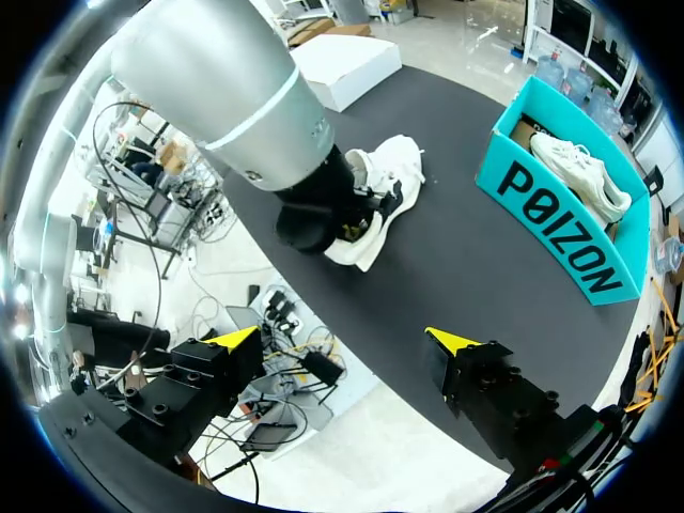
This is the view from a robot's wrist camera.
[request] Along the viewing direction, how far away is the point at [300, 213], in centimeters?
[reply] 24.5
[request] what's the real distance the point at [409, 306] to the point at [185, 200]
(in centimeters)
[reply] 208.3
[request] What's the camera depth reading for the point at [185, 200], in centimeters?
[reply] 164.8
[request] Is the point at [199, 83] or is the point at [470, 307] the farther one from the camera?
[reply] point at [470, 307]
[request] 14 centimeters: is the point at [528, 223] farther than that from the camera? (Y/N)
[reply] Y
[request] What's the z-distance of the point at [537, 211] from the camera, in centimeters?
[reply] 27.8
